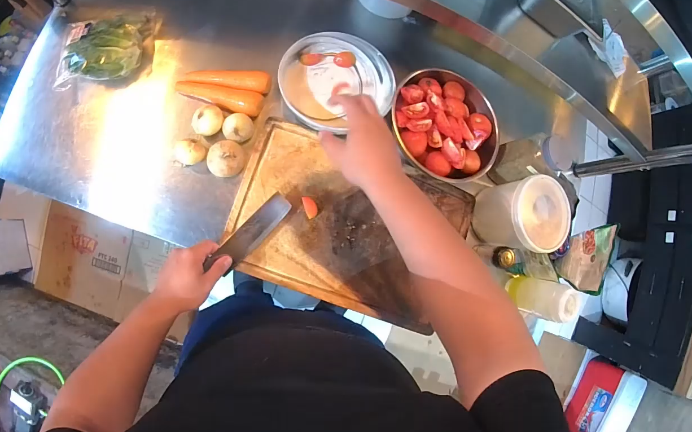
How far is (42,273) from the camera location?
116.2 centimetres

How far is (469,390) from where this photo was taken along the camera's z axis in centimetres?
33.2

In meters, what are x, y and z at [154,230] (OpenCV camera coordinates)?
(-0.379, 0.021, 0.623)

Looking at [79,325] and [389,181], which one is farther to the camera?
[79,325]

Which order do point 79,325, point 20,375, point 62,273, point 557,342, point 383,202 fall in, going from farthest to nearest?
point 557,342 > point 62,273 > point 79,325 > point 20,375 > point 383,202

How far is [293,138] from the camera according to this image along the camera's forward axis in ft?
2.123

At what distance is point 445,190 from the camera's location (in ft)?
2.261

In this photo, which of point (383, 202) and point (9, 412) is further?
point (9, 412)

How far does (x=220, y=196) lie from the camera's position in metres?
0.636

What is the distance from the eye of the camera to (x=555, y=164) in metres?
0.538

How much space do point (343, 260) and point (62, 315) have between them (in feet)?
4.168

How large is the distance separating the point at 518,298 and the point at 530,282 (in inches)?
1.67

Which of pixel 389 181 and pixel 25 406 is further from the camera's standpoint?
pixel 25 406

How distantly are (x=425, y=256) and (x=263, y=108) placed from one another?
1.474 ft

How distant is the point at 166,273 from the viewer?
0.496m

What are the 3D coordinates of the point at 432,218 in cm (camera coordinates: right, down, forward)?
(10.8, 0.1, 42.9)

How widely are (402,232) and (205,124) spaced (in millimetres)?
419

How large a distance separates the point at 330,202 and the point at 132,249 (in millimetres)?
1089

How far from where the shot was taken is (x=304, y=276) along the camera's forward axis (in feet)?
2.073

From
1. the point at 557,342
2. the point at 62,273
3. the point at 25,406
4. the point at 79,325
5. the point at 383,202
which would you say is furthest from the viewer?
the point at 557,342

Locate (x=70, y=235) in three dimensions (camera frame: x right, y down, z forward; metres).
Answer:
(-1.236, 0.052, 1.219)

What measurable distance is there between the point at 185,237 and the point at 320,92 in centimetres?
39.5

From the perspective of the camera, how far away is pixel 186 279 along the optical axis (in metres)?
0.496
